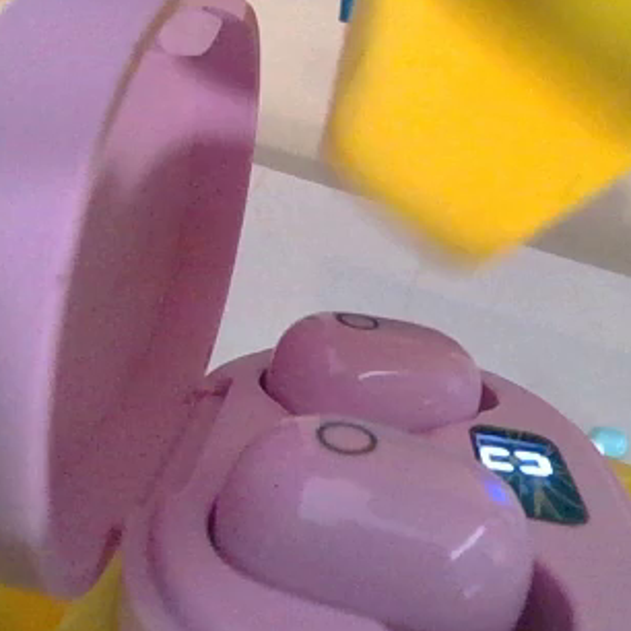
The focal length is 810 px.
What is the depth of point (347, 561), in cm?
4.7
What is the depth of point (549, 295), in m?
0.600
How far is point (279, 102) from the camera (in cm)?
80.2
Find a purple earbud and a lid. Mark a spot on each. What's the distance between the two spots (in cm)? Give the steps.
Purple earbud: at (341, 512), depth ≈ 4.9 cm
Lid: at (21, 223), depth ≈ 4.2 cm
Offset in the image plane ≈ 2.4 cm
Depth offset = 4.9 - 4.2 = 0.7 cm
Distance = sqrt(offset in the image plane^2 + depth offset^2) = sqrt(2.4^2 + 0.7^2) = 2.5 cm
